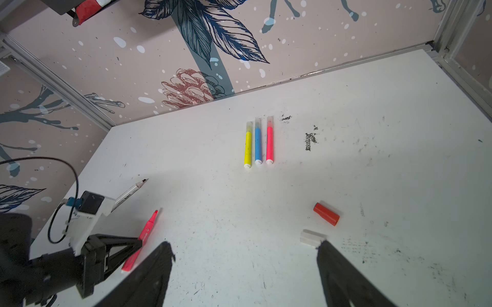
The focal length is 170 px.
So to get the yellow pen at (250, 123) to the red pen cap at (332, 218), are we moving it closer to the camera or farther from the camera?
closer
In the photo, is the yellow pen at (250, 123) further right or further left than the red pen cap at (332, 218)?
left
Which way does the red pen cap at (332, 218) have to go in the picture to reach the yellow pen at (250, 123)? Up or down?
up
